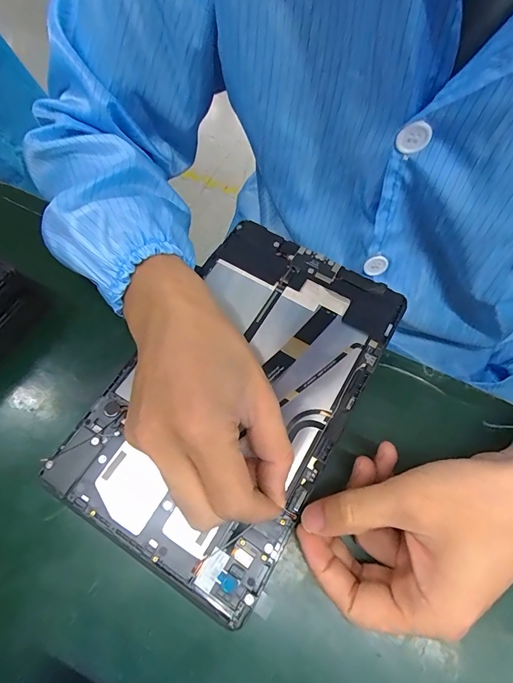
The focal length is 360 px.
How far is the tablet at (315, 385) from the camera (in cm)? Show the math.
Endpoints: (348, 269), (135, 557)
True size ≈ 24.8 cm
Size in pixels = √((348 − 135)² + (557 − 269)²) = 358 px
Distance from the camera = focal length × true size / size in pixels = 360 × 24.8 / 358 = 24.9 cm
